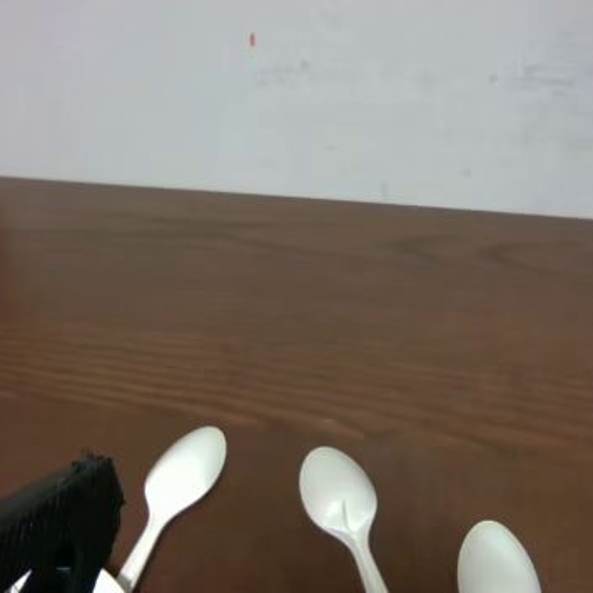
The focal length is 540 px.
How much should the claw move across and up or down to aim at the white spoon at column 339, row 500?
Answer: 14 mm left, 144 mm down.
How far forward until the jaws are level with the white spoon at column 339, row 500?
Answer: 131 mm.
